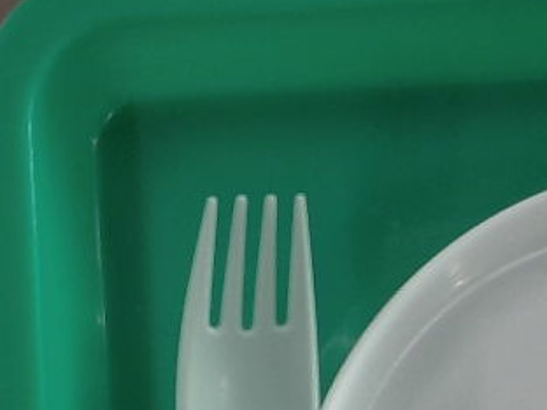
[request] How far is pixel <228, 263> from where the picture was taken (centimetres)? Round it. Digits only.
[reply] 20
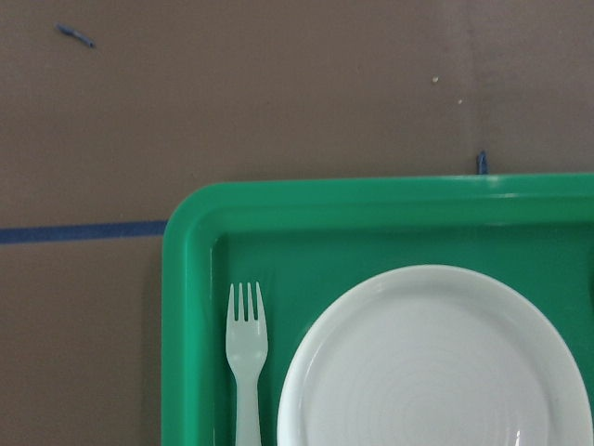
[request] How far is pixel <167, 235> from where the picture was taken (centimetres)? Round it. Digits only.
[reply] 25
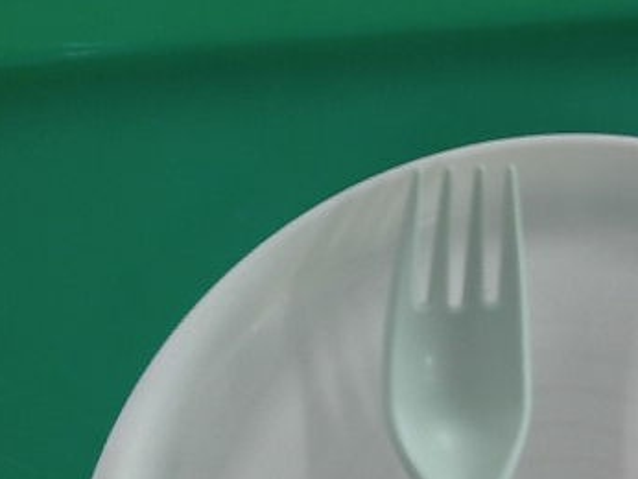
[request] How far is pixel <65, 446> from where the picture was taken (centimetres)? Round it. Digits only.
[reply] 18
